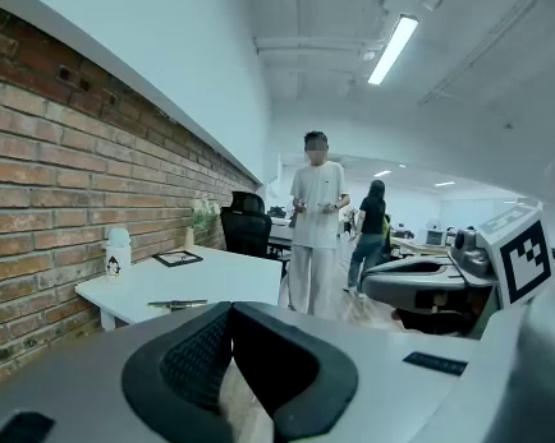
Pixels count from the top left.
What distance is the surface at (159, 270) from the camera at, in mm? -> 674 mm
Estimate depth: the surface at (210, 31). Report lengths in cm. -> 70.3 cm
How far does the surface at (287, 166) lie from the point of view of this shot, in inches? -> 162.3 in
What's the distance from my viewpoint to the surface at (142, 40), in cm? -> 33.6 cm
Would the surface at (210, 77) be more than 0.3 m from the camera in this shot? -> Yes
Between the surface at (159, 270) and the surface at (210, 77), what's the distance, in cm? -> 99.6 cm
